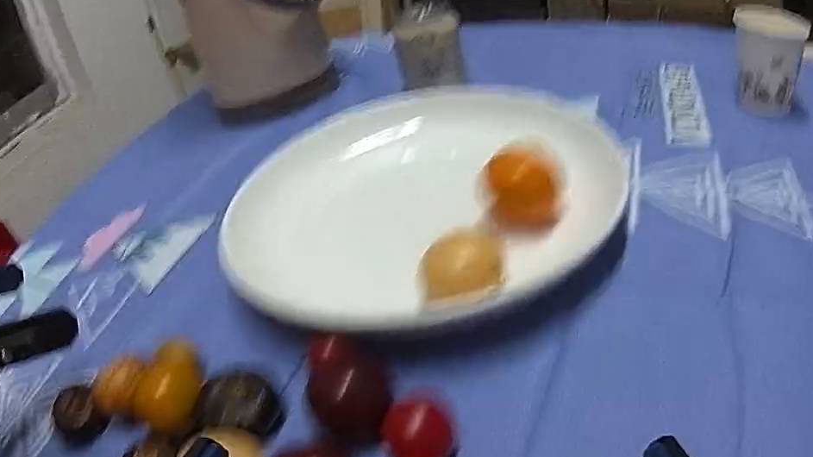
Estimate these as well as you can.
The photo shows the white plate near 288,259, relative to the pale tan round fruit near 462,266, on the left.
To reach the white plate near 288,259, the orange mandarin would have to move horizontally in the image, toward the left.
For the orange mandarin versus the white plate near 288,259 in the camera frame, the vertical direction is up.
